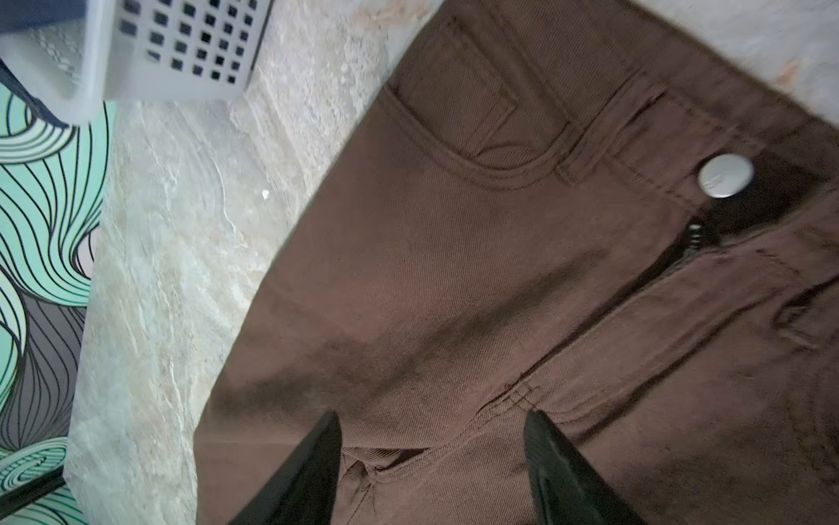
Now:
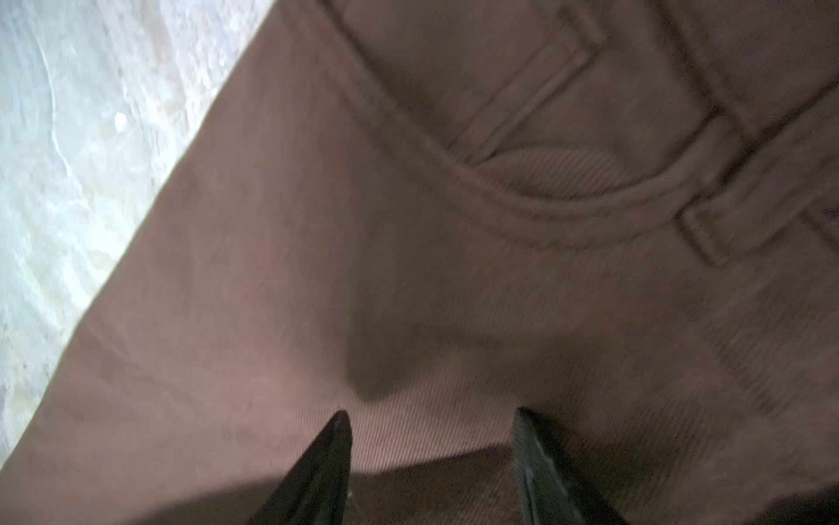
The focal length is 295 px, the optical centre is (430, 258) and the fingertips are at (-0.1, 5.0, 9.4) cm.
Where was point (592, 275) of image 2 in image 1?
[524, 199]
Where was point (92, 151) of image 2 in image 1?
[249, 214]
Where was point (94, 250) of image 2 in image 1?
[252, 271]
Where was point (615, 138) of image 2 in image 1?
[527, 141]
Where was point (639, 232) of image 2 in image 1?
[540, 178]
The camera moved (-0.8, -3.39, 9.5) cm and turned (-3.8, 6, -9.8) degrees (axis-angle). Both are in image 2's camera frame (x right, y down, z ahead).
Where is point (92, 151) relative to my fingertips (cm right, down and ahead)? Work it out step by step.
Same point in image 1: (249, 214)
Lens distortion: small
Corrected for the turn = (249, 214) rotated by (3.8, -6, 9.8) degrees = (213, 154)
Shift in x = 213 − 92 = 121 px
Pixels from centre = 213 − 430 = -217 px
Depth = (focal length × move right − pixels from centre × move ahead) ÷ shift = (295 × (-0.8) − (-217) × 9.5) ÷ 121 = (-236 − (-2061.5)) ÷ 121 = 1825.5 ÷ 121 = 15.1 cm
Right of the camera ≈ -17.4 cm
Down from the camera ≈ -5.1 cm
From the fingertips = (right, down, depth) − fingertips = (-17.4, -5.1, 15.1) − (-0.1, 5.0, 9.4) = (-17.3, -10.1, 5.7) cm
Between the fingers? no
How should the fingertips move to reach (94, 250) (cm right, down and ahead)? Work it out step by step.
Same point in image 1: (252, 271)
Lens distortion: small
Corrected for the turn = (252, 271) rotated by (3.8, -6, 9.8) degrees = (209, 216)
Shift in x = 209 − 94 = 115 px
Pixels from centre = 209 − 430 = -221 px
Depth = (focal length × move right − pixels from centre × move ahead) ÷ shift = (295 × (-0.8) − (-221) × 9.5) ÷ 115 = (-236 − (-2099.5)) ÷ 115 = 1863.5 ÷ 115 = 16.2 cm
Right of the camera ≈ -18.6 cm
Down from the camera ≈ -0.4 cm
From the fingertips = (right, down, depth) − fingertips = (-18.6, -0.4, 16.2) − (-0.1, 5.0, 9.4) = (-18.5, -5.4, 6.8) cm
Between the fingers? no
